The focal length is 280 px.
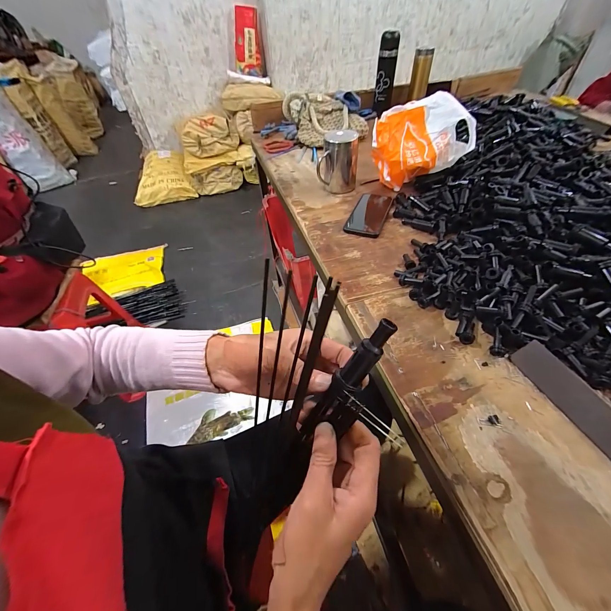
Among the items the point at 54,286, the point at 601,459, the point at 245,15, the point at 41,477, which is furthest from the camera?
the point at 245,15

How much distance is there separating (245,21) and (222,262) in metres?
1.597

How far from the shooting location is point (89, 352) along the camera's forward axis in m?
0.345

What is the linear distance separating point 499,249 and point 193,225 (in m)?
1.920

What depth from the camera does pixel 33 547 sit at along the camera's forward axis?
16.1 cm

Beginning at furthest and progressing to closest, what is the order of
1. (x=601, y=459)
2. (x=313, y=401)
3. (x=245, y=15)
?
(x=245, y=15) → (x=601, y=459) → (x=313, y=401)

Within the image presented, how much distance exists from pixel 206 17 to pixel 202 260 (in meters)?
1.634

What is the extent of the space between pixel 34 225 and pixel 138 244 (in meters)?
1.101

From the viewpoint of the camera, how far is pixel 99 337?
0.355 m

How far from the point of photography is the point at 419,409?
0.334 m

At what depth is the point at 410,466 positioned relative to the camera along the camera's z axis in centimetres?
87.6

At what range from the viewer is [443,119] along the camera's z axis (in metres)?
0.579

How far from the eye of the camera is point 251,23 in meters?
1.860

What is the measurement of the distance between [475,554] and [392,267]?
81.4 cm

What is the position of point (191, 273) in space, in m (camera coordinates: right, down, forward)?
(-0.654, -0.186, 1.609)

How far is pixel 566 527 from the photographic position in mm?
256

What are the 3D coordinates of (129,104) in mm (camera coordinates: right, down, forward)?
(-1288, -1472, 2054)

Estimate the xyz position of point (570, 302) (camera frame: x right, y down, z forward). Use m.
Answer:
(0.367, -0.004, 0.389)

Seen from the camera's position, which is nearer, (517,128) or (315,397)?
(315,397)

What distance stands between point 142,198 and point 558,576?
96.97 inches

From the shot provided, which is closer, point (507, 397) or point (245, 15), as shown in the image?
point (507, 397)

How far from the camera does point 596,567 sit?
0.236 m
